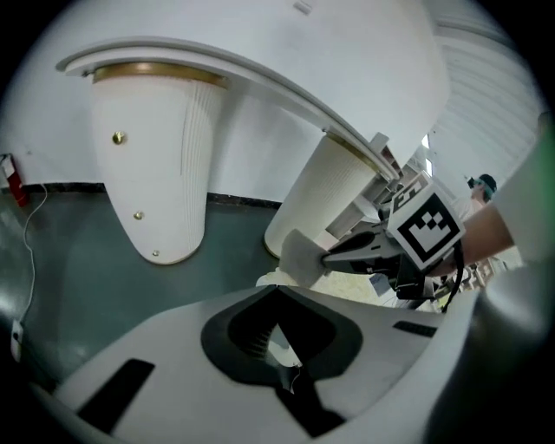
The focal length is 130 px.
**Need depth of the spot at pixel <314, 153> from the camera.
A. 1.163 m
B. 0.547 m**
B

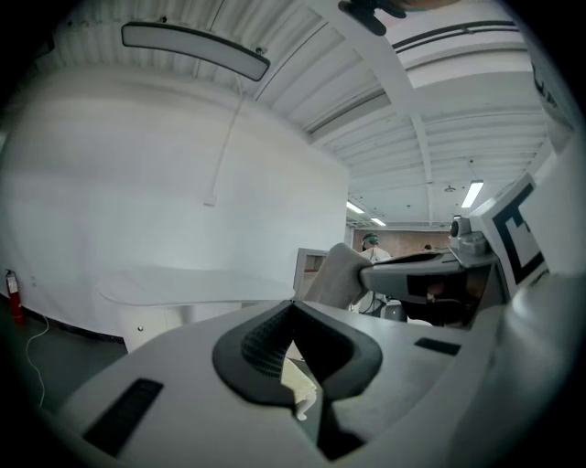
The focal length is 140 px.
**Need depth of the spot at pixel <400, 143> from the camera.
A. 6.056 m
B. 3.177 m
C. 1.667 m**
C

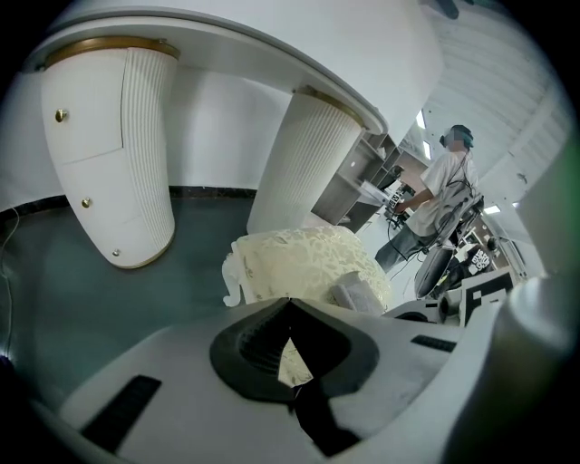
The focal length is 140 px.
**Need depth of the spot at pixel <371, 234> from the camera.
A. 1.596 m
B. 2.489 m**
B

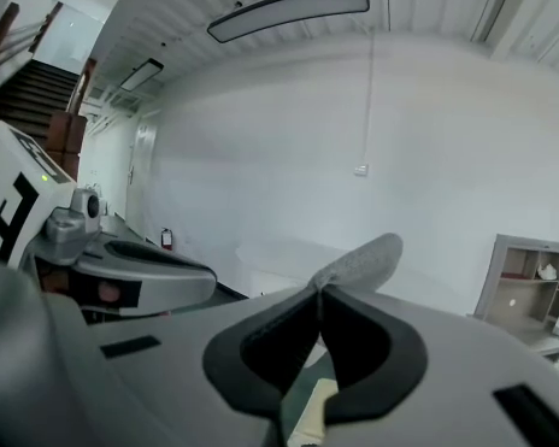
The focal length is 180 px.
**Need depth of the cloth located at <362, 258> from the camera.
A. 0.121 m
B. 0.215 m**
A

